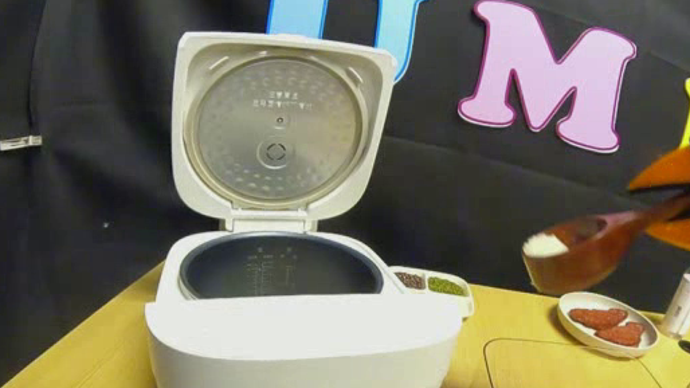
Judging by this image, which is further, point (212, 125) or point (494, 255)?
point (494, 255)

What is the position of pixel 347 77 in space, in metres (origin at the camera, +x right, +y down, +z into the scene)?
(0.003, -0.147, 0.458)

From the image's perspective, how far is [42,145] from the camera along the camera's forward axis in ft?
2.508

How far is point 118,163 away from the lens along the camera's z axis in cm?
81.9

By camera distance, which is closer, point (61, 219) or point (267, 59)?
point (267, 59)

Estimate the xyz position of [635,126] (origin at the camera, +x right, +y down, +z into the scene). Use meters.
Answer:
(0.599, -0.191, 0.740)

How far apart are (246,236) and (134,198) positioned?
0.490 meters

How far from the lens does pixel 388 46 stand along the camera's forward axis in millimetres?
766

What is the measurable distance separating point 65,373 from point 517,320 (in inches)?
26.70

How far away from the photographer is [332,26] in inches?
30.15

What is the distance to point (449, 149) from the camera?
79.1 cm

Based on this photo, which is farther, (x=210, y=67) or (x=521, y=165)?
(x=521, y=165)

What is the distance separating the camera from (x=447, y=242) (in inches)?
32.26

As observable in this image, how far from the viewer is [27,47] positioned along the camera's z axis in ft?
2.248

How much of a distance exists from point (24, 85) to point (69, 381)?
0.726 m

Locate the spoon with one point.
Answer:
(604, 242)

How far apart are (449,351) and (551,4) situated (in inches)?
31.38

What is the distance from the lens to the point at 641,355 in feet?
1.733

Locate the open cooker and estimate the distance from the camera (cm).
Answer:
(302,369), 23.6 cm
